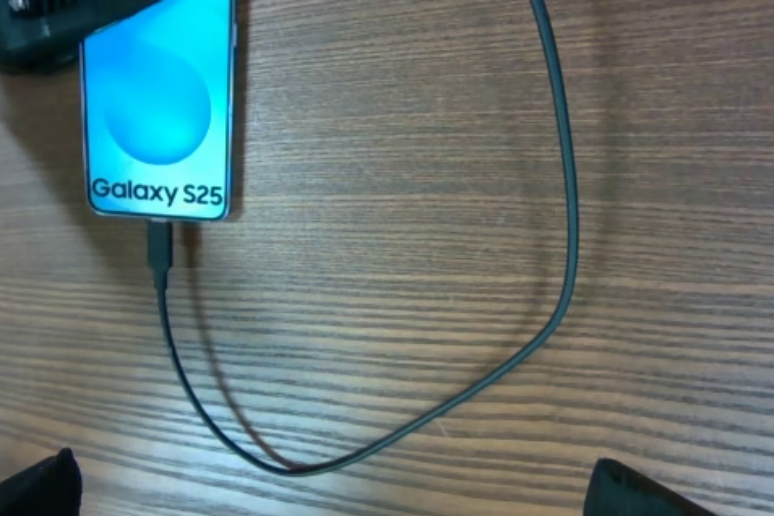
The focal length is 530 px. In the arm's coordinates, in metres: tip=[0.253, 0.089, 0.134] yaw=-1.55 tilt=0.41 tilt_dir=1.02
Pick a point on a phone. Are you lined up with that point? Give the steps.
Phone: pixel (159, 57)
Going straight down, the gripper lands at: (449, 303)
Offset right in the image: about -0.133 m
Offset up in the image: about 0.108 m
Image right, in the arm's axes = (cos(yaw), sin(yaw)) = (cos(-1.55), sin(-1.55)) = (0.021, -1.000)
Image up, in the arm's axes = (-sin(yaw), cos(yaw)) = (1.000, 0.021)
Move = offset right * image right + offset up * image up = -0.133 * (0.021, -1.000) + 0.108 * (1.000, 0.021) = (0.105, 0.135) m
New position = tip + move = (0.253, 0.089) + (0.105, 0.135) = (0.358, 0.224) m
Distance to move = sqrt(0.105^2 + 0.135^2) = 0.171 m
Lined up (within 0.02 m)? 0.171 >= 0.02, so no
